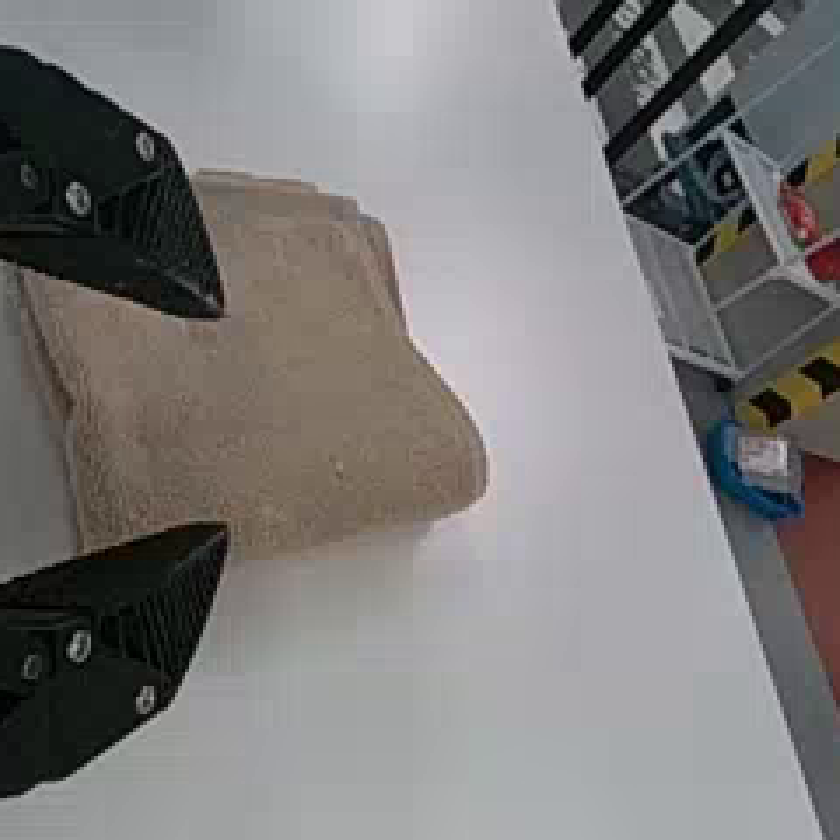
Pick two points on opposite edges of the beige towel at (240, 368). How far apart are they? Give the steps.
True size ≈ 16.9 cm
Edges: (59, 419), (403, 324)
Size in pixels = √((403 - 59)² + (419 - 324)²) = 357 px
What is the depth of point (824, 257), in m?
2.059
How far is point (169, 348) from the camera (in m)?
0.319
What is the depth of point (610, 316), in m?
0.611
